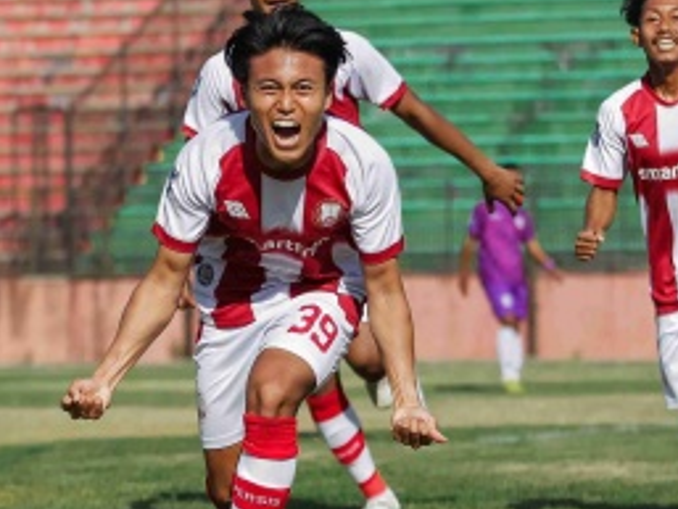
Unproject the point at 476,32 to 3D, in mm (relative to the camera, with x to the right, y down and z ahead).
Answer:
(2163, -3494, 43438)

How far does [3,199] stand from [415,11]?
8338 millimetres

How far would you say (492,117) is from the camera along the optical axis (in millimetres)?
40809

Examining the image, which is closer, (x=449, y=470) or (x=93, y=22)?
(x=449, y=470)

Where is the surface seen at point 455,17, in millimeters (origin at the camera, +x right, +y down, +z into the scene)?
(1859, -3803, 44121)

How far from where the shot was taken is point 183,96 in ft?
136

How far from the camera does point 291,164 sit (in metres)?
8.68

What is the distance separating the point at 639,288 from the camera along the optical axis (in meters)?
35.6

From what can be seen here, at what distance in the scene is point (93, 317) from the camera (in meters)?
36.7

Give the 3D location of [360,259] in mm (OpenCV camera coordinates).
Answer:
(70, 17, 9142)

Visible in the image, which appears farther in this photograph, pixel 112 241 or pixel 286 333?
pixel 112 241

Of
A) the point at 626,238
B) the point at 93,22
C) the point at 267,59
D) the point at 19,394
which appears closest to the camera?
the point at 267,59

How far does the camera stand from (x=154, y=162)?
3992cm

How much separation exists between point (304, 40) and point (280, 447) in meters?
1.28

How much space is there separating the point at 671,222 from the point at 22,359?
25654 mm

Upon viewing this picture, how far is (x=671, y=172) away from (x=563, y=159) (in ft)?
89.5

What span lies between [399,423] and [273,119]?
1.07m

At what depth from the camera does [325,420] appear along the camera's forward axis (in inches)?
475

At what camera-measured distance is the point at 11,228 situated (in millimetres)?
38915

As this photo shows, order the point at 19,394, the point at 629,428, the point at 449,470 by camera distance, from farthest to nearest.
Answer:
the point at 19,394, the point at 629,428, the point at 449,470

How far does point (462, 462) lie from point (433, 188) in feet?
68.0

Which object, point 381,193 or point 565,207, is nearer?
point 381,193

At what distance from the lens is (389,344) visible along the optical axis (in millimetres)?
8788
